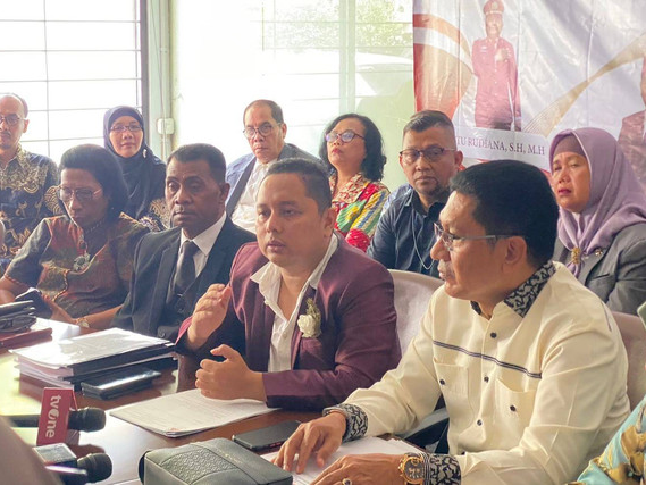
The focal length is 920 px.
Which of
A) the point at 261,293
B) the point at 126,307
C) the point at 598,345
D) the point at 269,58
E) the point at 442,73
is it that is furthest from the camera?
the point at 269,58

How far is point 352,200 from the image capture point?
14.0 ft

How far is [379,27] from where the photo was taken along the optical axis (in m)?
4.68

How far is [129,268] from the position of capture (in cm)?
334

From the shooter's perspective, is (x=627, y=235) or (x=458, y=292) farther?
(x=627, y=235)

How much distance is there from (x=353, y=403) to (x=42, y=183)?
350 cm

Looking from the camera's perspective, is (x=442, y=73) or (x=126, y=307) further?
(x=442, y=73)

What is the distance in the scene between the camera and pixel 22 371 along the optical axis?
2.18m

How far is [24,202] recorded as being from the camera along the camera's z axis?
4894 millimetres

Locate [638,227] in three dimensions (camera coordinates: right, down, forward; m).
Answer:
(1.05, -0.05, 3.06)

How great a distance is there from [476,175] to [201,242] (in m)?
1.29

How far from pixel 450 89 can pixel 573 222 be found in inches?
46.3

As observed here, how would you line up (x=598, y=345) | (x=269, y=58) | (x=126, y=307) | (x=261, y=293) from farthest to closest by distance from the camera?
(x=269, y=58) → (x=126, y=307) → (x=261, y=293) → (x=598, y=345)

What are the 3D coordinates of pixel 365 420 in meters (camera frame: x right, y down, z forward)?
(0.08, 0.36, 1.83)

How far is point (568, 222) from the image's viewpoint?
3270 millimetres

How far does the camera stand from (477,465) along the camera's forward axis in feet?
5.25

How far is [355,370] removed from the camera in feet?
6.82

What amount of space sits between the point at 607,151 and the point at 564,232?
32 centimetres

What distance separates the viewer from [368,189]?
4.28m

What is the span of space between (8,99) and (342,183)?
1.96 m

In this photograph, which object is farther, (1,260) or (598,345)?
(1,260)

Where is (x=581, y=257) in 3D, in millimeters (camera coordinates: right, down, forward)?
(897, 51, 3180)

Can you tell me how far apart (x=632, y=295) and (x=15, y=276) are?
2.21 m
